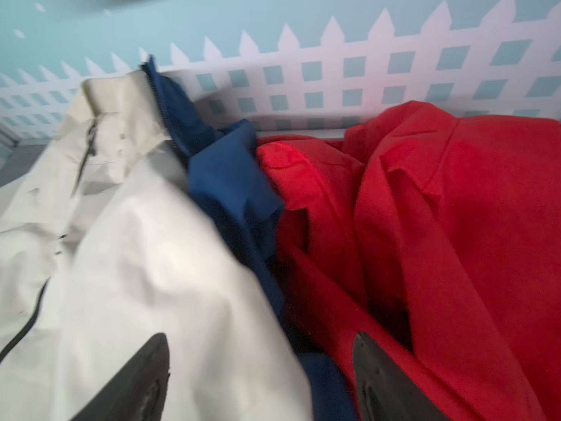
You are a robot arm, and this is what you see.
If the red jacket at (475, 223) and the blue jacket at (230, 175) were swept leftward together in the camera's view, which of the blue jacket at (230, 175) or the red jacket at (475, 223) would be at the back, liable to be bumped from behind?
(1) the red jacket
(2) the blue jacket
1

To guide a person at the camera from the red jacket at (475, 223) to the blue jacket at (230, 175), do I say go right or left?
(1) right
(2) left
2

